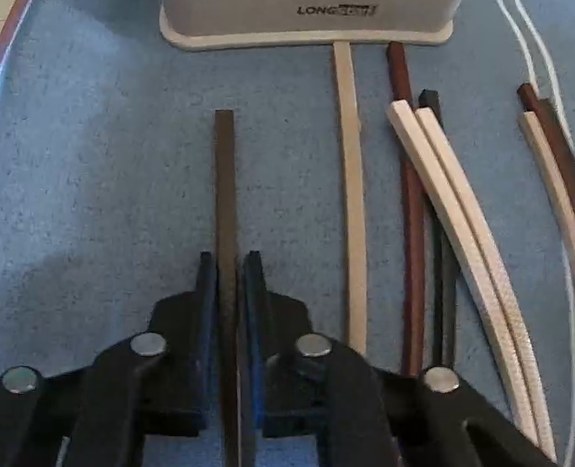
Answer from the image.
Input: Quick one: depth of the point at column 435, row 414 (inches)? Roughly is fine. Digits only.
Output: 3
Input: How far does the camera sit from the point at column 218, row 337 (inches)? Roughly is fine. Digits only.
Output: 5
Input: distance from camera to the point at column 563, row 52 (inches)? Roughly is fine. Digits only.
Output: 7
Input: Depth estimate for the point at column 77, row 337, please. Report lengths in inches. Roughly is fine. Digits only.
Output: 5
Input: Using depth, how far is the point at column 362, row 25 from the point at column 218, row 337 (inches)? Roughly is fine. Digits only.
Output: 5
